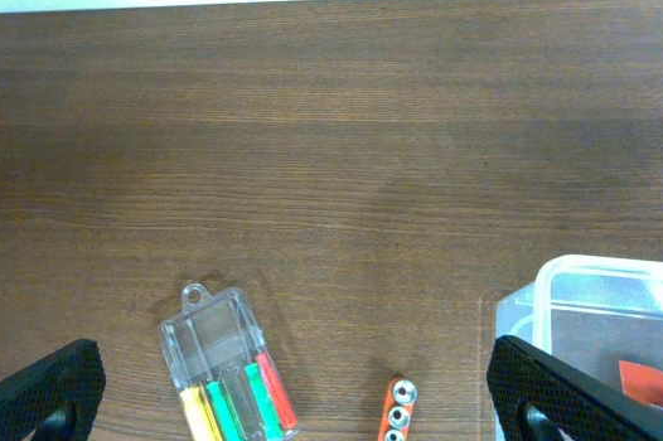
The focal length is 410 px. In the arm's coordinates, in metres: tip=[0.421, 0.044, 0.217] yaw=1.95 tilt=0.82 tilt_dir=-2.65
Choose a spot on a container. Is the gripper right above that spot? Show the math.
Container: at (606, 310)
Going straight down, the gripper lands at: (329, 367)
Offset right in the picture ≈ 0.205 m
Offset up in the picture ≈ 0.041 m
Picture right, in the arm's axes = (cos(yaw), sin(yaw)) = (cos(1.95), sin(1.95)) = (-0.370, 0.929)
Picture up, in the arm's axes = (-sin(yaw), cos(yaw)) = (-0.929, -0.370)
Move = offset right × picture right + offset up × picture up = 0.205 × (-0.370, 0.929) + 0.041 × (-0.929, -0.370) = (-0.114, 0.175) m
Target = tip + move = (0.421, 0.044) + (-0.114, 0.175) = (0.307, 0.219) m
Length of the move = √((-0.114)² + 0.175²) = 0.209 m
Lined up (within 0.02 m)? 0.209 ≥ 0.02, so no
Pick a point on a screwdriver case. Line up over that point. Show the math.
Screwdriver case: at (235, 398)
Going straight down, the gripper lands at: (329, 367)
Offset right in the picture ≈ -0.068 m
Offset up in the picture ≈ -0.022 m
Picture right, in the arm's axes = (cos(yaw), sin(yaw)) = (cos(1.95), sin(1.95)) = (-0.370, 0.929)
Picture up, in the arm's axes = (-sin(yaw), cos(yaw)) = (-0.929, -0.370)
Move = offset right × picture right + offset up × picture up = -0.068 × (-0.370, 0.929) + (-0.022) × (-0.929, -0.370) = (0.046, -0.055) m
Target = tip + move = (0.421, 0.044) + (0.046, -0.055) = (0.467, -0.011) m
Length of the move = √(0.046² + (-0.055)²) = 0.072 m
Lined up to begin with (within 0.02 m)? 0.072 ≥ 0.02, so no
